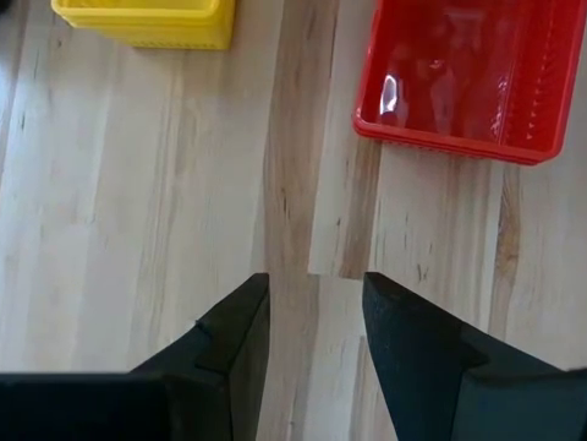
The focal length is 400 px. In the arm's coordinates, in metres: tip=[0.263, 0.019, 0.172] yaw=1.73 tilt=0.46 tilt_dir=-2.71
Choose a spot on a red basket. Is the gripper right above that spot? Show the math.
Red basket: pixel (466, 74)
Spot straight below the gripper: (334, 273)
Error right in the picture ≈ 0.099 m
Error up in the picture ≈ 0.146 m
Picture right, in the arm's axes = (cos(yaw), sin(yaw)) = (cos(1.73), sin(1.73)) = (-0.159, 0.987)
Picture up, in the arm's axes = (-sin(yaw), cos(yaw)) = (-0.987, -0.159)
Move = error right * picture right + error up * picture up = 0.099 * (-0.159, 0.987) + 0.146 * (-0.987, -0.159) = (-0.160, 0.074) m
Target = tip + move = (0.263, 0.019) + (-0.160, 0.074) = (0.103, 0.093) m
Length of the move = sqrt((-0.160)^2 + 0.074^2) = 0.176 m
Lined up (within 0.02 m)? 0.176 >= 0.02, so no
